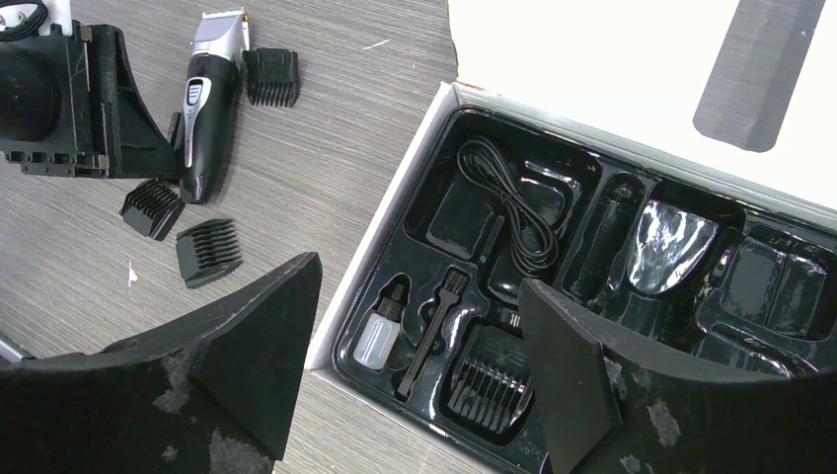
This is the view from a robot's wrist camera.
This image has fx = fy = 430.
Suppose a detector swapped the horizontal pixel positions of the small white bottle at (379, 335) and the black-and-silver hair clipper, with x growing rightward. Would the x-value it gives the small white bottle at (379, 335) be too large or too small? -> too small
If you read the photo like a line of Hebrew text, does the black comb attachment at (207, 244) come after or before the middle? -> after
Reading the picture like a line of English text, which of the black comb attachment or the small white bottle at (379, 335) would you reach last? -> the small white bottle
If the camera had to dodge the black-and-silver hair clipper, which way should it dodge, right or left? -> right
